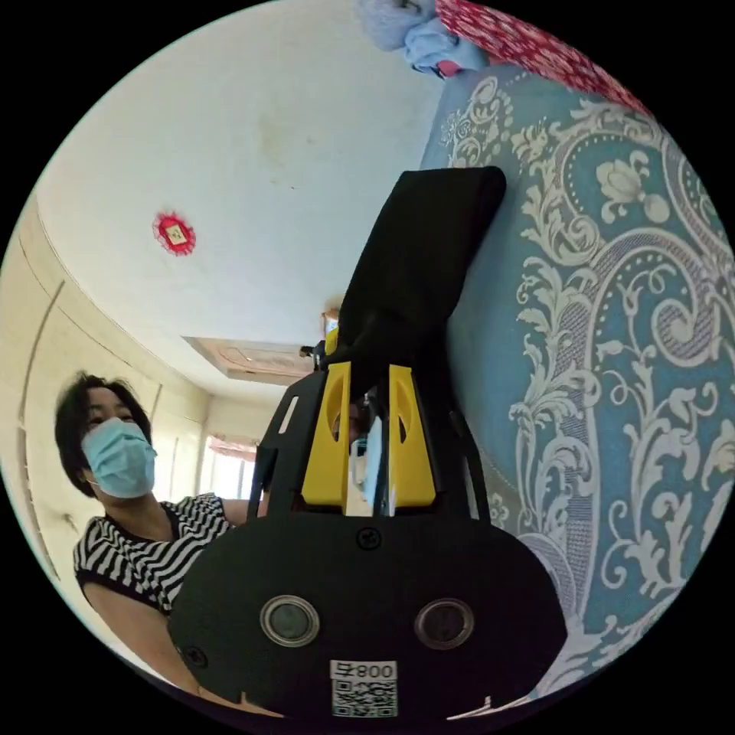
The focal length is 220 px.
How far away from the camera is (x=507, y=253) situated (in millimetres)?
144

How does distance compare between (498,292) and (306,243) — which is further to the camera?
(306,243)

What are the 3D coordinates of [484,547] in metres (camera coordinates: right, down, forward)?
(0.029, 0.045, 0.040)

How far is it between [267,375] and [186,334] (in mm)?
994

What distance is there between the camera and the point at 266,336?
1403 mm

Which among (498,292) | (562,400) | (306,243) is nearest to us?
(562,400)

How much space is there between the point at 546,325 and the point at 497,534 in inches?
4.89

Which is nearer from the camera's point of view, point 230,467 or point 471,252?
point 471,252

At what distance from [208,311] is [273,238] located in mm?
839

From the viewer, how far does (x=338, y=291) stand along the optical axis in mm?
967

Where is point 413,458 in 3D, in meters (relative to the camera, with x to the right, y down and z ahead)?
(0.015, 0.029, 0.071)

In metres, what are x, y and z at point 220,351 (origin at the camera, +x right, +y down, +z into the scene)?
(-1.483, -0.227, 1.796)

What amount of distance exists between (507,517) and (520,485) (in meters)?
0.027

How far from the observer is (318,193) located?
0.551 metres

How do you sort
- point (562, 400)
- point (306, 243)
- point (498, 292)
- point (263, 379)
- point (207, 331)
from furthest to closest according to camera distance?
1. point (263, 379)
2. point (207, 331)
3. point (306, 243)
4. point (498, 292)
5. point (562, 400)

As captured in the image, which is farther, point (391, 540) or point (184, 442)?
point (184, 442)

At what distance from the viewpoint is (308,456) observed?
0.070 m

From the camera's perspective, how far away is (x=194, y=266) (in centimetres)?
81.1

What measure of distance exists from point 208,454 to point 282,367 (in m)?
2.500

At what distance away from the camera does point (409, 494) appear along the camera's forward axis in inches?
2.40

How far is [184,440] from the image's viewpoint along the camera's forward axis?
2.505 metres

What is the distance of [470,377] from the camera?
19.9 cm

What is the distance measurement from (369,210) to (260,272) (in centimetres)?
59.3
